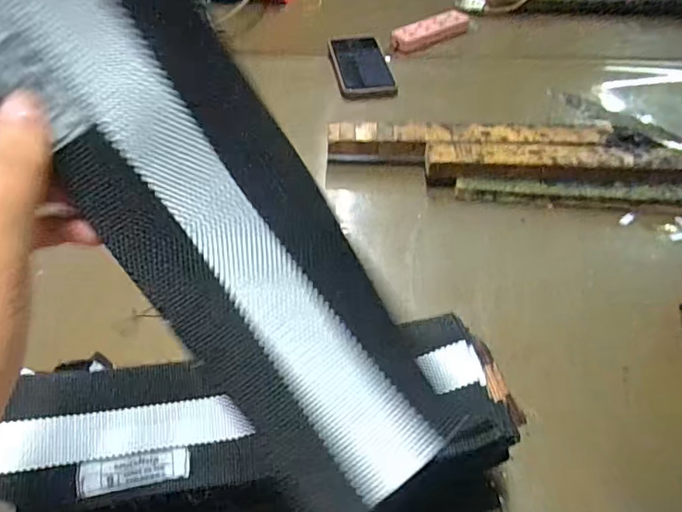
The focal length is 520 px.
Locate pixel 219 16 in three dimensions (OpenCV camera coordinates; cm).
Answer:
(-20.9, -41.1, 87.6)

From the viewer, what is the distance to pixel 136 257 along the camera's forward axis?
186 mm

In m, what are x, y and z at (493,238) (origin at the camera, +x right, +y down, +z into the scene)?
(0.162, -0.019, 0.571)

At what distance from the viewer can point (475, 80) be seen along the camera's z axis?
35.15 inches

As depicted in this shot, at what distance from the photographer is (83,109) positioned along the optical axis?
171 millimetres

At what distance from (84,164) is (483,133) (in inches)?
20.86

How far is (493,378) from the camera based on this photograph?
346 millimetres

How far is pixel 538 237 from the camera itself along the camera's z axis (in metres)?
0.578

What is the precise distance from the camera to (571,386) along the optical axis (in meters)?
0.461

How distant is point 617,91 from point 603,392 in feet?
2.956

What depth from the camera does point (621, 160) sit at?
0.602m

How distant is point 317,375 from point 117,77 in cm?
13.1

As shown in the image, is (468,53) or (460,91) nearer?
(460,91)

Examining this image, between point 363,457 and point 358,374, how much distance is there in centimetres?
3.1

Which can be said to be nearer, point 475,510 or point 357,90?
point 475,510

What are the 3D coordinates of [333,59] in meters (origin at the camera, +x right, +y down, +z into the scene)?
(-0.013, -0.310, 0.821)

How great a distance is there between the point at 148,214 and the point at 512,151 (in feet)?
1.663

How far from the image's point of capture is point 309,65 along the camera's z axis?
31.80 inches

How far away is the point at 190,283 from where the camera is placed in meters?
0.192

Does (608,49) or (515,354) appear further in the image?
(608,49)

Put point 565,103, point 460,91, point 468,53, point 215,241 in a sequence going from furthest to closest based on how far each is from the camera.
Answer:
point 468,53
point 460,91
point 565,103
point 215,241

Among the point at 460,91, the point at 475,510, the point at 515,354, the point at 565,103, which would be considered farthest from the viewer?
the point at 460,91

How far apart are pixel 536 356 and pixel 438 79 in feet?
1.810
